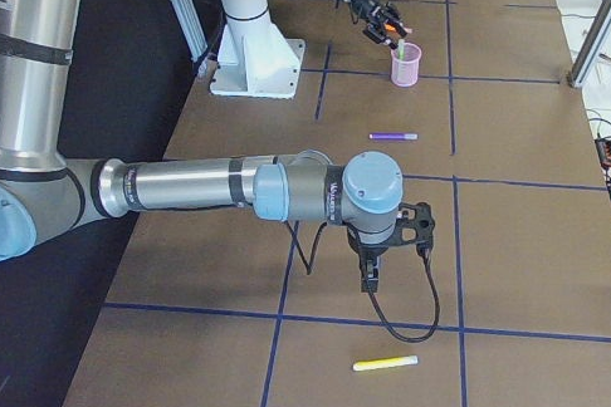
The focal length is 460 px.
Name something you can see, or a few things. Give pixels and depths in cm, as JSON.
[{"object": "purple highlighter pen", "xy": [372, 136], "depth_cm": 132.1}]
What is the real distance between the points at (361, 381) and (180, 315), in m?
0.423
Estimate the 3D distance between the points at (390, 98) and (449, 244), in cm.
51.3
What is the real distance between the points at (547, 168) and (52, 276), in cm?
122.1
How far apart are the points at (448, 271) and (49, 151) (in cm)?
80.7
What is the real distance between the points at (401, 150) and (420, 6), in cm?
68.4
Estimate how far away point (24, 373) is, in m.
0.950
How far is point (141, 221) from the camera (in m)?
1.153
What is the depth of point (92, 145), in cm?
110.1
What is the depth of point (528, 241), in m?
1.131
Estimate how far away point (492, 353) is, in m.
0.978
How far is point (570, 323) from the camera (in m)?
1.013
